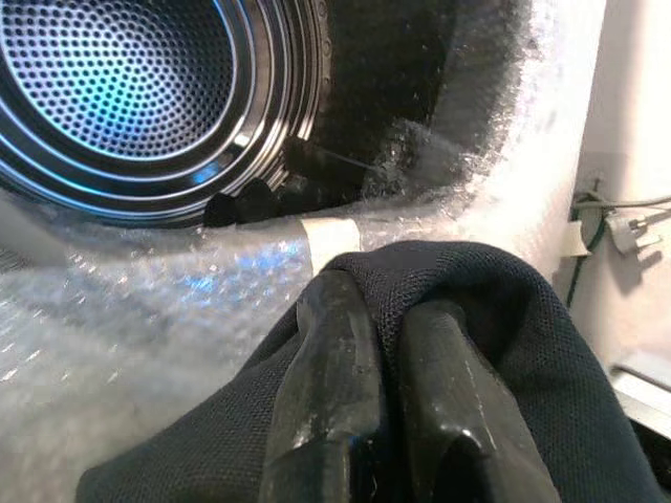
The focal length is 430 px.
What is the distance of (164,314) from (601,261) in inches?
20.02

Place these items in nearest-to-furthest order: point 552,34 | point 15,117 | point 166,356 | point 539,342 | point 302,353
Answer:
point 302,353
point 539,342
point 166,356
point 552,34
point 15,117

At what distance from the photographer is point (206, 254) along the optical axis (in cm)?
20.3

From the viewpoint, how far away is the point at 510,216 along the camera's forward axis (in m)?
0.295

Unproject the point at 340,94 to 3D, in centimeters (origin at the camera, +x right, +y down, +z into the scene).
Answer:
(0.3, -27.2, 72.7)

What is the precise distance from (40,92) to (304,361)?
71.7 centimetres

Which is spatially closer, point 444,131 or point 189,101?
point 444,131

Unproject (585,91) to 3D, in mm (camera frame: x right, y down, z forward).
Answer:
(196, -128, 333)

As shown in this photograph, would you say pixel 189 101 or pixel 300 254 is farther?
pixel 189 101

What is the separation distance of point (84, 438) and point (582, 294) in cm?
54.6

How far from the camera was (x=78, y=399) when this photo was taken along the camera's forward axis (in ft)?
0.555

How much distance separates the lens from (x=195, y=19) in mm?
694

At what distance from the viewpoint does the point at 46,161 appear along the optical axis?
588mm

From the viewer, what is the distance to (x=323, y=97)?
750 millimetres

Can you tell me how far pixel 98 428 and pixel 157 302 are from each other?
0.184 feet

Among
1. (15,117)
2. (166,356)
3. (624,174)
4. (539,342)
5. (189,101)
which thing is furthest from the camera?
(189,101)

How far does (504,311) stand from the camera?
9.5 cm

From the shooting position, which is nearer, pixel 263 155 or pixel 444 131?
pixel 444 131

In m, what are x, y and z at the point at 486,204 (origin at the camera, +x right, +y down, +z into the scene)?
(0.102, -0.033, 0.290)

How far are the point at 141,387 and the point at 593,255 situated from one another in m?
0.520

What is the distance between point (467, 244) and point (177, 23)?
75.2 centimetres

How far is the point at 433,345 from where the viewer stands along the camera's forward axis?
6.7cm

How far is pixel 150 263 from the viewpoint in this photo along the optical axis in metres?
0.191
